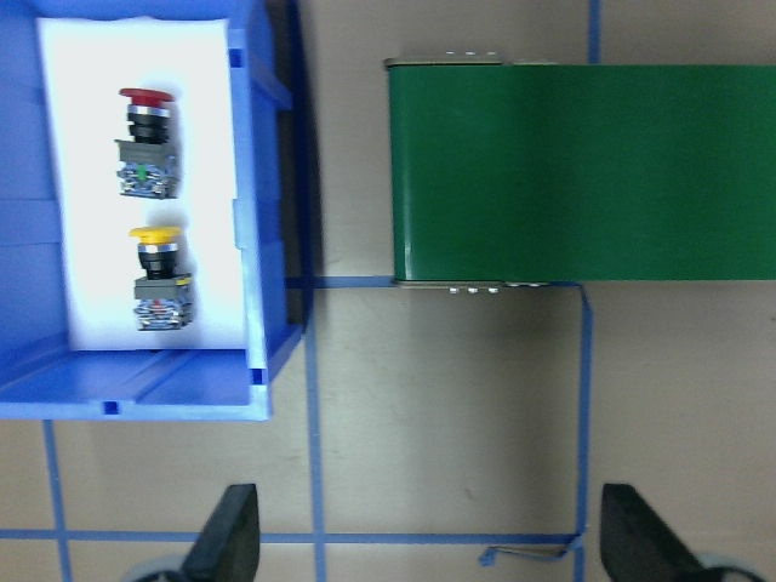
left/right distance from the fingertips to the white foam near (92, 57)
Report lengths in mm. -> 242 mm left, approximately.
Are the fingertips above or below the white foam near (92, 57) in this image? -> The fingertips appear below the white foam near (92, 57) in the image.
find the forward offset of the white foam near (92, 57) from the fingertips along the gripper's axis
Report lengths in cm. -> It's 29 cm.
